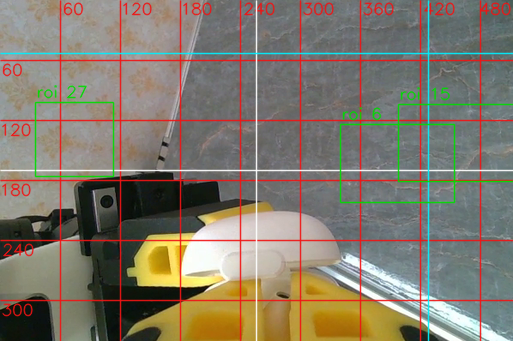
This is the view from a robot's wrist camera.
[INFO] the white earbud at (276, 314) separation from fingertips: 0.8 centimeters.
